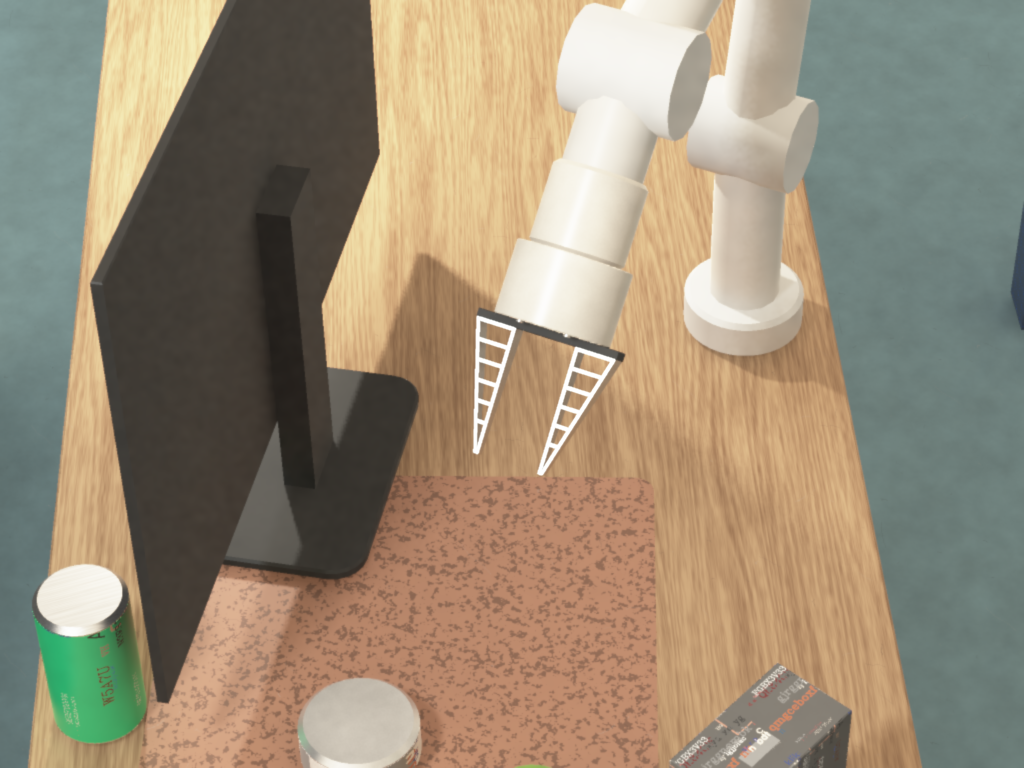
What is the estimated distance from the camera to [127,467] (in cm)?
169.0

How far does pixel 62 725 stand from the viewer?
1911 millimetres

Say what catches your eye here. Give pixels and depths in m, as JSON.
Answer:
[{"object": "can", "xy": [360, 726], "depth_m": 1.877}]

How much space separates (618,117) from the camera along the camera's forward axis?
177.2 centimetres

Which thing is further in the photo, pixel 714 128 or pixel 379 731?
pixel 714 128

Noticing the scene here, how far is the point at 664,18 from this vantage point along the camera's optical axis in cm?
179.0

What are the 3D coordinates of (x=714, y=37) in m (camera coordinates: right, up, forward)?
(0.188, 0.321, 2.519)

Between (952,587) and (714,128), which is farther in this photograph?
(952,587)

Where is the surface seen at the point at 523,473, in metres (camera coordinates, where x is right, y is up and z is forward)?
(0.009, -0.069, 2.105)

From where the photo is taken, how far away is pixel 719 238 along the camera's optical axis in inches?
84.74

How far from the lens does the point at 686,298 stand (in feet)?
7.233

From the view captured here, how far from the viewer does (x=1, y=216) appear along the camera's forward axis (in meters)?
3.759

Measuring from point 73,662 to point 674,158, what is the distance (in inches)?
31.35

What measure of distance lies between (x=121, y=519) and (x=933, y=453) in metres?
1.551

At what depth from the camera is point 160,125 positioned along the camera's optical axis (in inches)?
95.85

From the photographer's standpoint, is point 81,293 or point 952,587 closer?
point 81,293

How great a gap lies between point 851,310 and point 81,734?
1.874 meters

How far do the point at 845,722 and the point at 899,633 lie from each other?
4.803 ft
